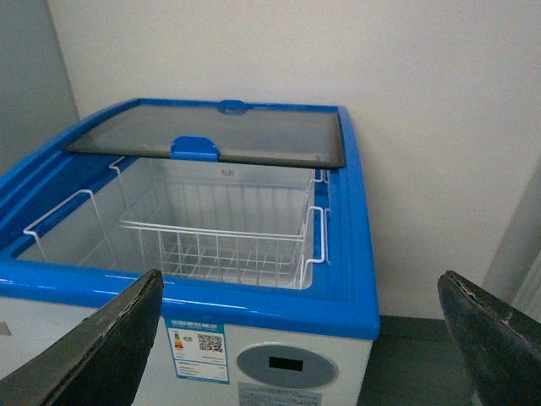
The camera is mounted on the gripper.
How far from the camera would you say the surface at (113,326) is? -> around 7.4 cm
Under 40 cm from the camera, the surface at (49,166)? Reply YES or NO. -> NO
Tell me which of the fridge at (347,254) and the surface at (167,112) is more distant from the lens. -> the surface at (167,112)
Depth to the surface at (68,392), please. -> around 6.1 cm
